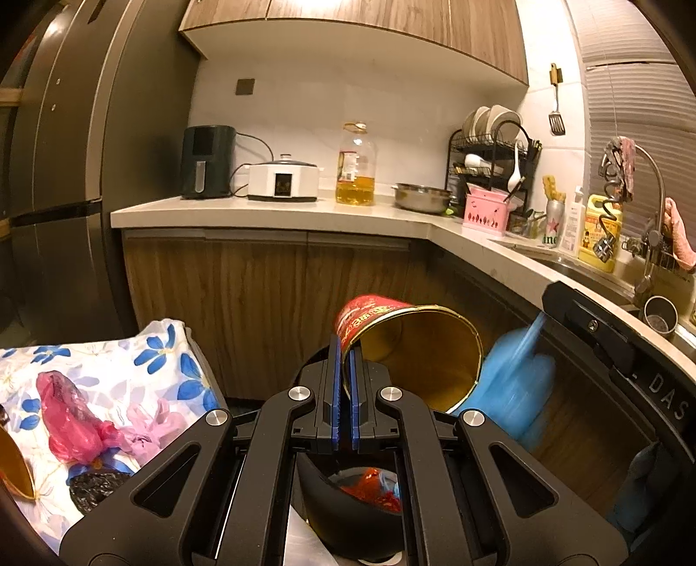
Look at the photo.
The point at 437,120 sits 1126 mm from the camera.
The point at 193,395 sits 254 mm from the camera.
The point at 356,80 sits 1011 mm from the camera.
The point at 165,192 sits 895 mm from the camera.
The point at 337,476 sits 375 mm from the camera.
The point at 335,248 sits 725 mm from the camera.
